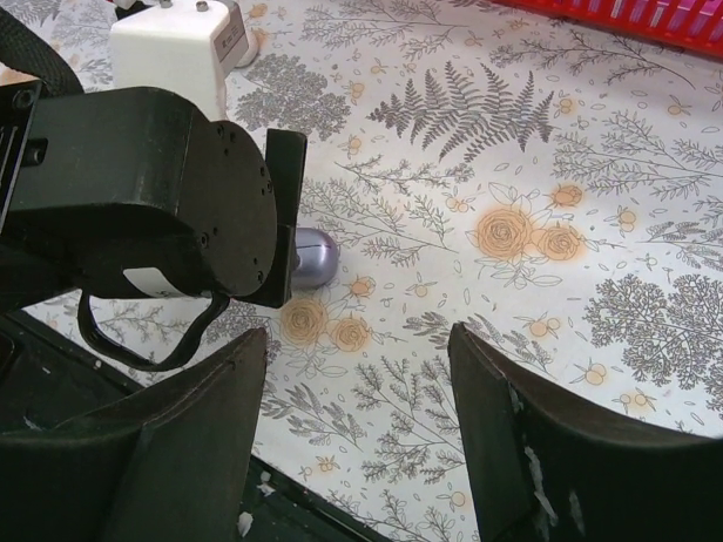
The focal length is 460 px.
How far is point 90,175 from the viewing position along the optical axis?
0.388ft

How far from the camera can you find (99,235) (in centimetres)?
13.3

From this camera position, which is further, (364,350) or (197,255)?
(364,350)

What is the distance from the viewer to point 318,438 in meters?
0.340

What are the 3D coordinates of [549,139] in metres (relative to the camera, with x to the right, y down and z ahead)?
(0.151, -0.106, 0.370)

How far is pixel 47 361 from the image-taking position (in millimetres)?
423

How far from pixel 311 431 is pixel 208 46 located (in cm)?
26.1

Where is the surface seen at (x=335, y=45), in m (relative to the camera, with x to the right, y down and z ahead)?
(-0.026, -0.221, 0.454)

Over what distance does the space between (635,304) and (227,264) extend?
0.291 m

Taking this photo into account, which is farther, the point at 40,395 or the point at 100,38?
the point at 100,38

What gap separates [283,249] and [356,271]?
0.122 metres

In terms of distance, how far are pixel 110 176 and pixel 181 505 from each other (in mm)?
81

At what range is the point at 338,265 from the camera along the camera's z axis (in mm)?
380

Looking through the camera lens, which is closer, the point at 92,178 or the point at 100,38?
the point at 92,178

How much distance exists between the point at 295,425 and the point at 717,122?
390 millimetres

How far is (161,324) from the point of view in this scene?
0.403 meters

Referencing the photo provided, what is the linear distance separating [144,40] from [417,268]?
232mm

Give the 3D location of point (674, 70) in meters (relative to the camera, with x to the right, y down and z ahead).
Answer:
(0.247, -0.158, 0.363)

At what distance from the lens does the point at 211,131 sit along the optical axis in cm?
13.3

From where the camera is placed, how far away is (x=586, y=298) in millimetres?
326

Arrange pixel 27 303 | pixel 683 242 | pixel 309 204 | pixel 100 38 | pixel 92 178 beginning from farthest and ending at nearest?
pixel 100 38 → pixel 309 204 → pixel 683 242 → pixel 27 303 → pixel 92 178

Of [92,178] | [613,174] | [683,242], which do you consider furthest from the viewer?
[613,174]

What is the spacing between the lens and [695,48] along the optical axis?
0.351m
